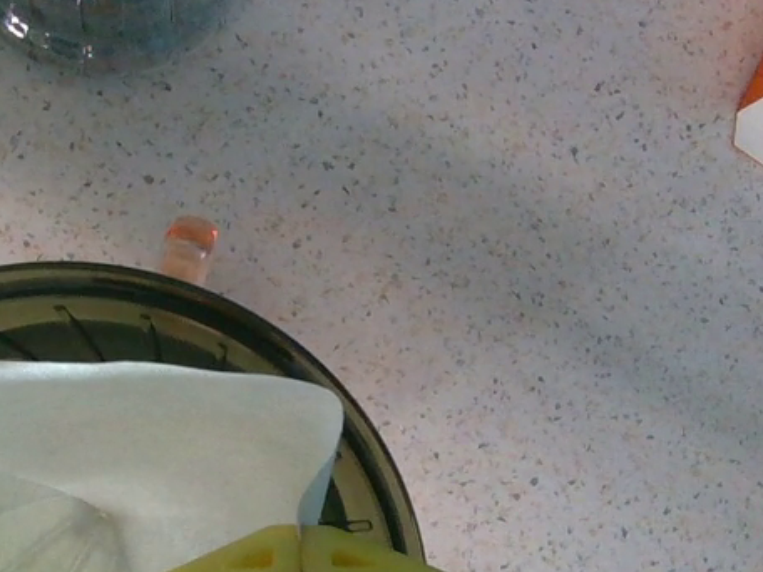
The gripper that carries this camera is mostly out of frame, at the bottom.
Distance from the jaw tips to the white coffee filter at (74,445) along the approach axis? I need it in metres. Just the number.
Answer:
0.011
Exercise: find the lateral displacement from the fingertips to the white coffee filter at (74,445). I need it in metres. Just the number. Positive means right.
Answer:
-0.034
